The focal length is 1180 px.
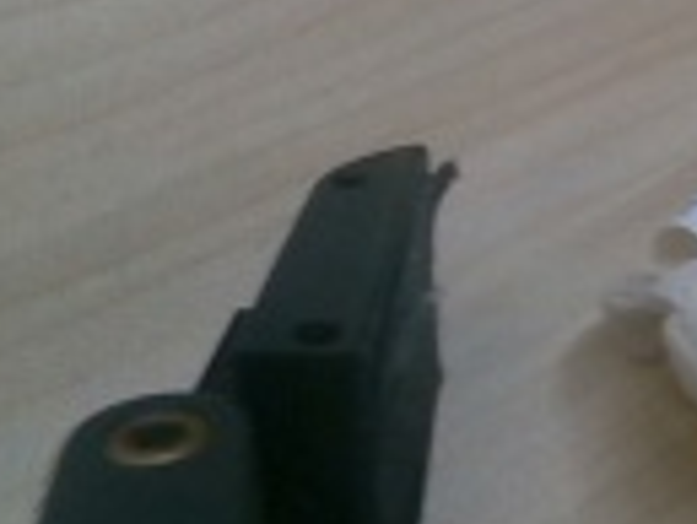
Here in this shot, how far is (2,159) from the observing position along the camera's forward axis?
5.38 inches

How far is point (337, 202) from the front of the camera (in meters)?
0.093

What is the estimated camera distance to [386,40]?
15.2cm

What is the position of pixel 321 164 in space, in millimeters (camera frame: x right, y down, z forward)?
(-3, -12, 141)

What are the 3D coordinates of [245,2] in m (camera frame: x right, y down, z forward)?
(-0.013, -0.033, 0.152)

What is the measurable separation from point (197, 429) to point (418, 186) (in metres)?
0.032

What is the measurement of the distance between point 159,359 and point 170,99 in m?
0.033

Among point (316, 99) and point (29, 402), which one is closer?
point (29, 402)

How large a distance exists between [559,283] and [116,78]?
5.8 centimetres

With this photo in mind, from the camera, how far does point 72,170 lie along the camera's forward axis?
0.137m

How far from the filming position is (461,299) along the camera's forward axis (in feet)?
0.443

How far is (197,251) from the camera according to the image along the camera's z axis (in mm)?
134

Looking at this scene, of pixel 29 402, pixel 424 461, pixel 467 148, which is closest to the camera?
pixel 424 461

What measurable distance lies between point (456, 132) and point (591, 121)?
0.019 metres

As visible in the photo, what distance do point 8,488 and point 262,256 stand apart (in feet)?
0.115

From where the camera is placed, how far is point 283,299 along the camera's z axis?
80mm

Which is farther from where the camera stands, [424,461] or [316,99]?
[316,99]

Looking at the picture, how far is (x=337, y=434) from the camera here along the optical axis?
0.243 feet

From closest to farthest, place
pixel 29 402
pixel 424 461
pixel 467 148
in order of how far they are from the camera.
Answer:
1. pixel 424 461
2. pixel 29 402
3. pixel 467 148

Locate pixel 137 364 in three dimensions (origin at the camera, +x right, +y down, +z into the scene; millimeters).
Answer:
(-21, 10, 127)

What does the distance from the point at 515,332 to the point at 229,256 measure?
0.109 ft

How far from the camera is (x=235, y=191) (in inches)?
5.44
